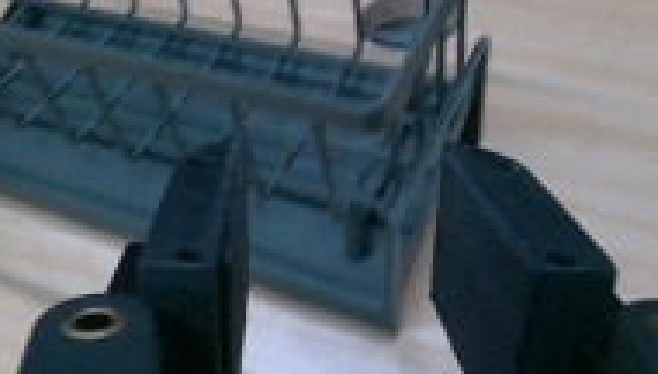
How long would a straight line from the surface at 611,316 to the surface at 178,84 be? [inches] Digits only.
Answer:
6.8
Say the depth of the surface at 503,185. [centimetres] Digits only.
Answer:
9.3
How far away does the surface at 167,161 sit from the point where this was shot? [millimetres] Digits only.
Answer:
296
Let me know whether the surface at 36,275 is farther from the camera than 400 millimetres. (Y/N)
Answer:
N
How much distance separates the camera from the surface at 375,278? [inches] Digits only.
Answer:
10.0
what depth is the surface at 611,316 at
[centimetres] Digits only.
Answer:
7.7
